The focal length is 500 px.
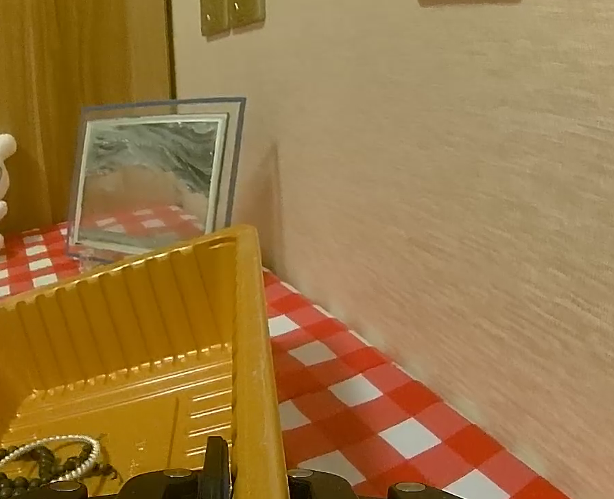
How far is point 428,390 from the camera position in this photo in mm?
315

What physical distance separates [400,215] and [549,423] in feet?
0.531

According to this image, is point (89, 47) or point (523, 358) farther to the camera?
point (89, 47)

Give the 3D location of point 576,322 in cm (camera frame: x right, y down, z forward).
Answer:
(13.3, 3.1, 22.4)

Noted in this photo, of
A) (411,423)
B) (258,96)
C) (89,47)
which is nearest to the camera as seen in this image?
(411,423)

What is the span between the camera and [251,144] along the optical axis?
1.714 ft

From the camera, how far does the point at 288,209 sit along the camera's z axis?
47.7 centimetres

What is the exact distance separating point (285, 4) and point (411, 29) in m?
0.165

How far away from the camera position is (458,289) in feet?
0.976

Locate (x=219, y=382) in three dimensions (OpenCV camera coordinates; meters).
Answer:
(-0.043, 0.066, 0.246)

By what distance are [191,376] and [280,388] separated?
80mm

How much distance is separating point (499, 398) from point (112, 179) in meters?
0.414

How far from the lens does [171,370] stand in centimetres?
26.3

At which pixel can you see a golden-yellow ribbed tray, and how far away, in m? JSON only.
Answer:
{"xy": [125, 333], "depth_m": 0.268}

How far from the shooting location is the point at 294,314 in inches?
16.41

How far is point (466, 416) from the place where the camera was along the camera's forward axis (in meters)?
0.297

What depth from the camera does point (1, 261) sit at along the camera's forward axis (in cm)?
54.4

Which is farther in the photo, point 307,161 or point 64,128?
point 64,128
